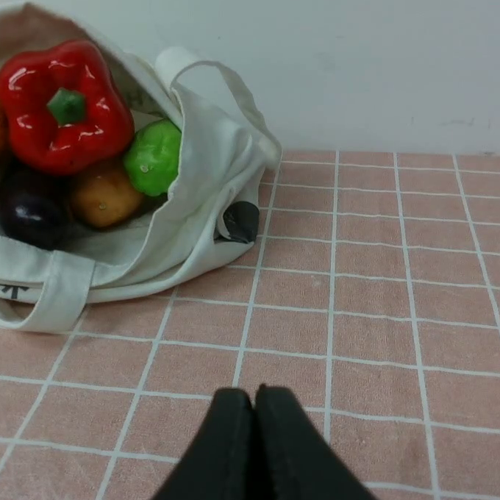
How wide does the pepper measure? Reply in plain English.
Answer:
0.069 m or so.
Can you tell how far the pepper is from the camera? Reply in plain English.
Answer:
The camera is 0.400 m from the pepper.
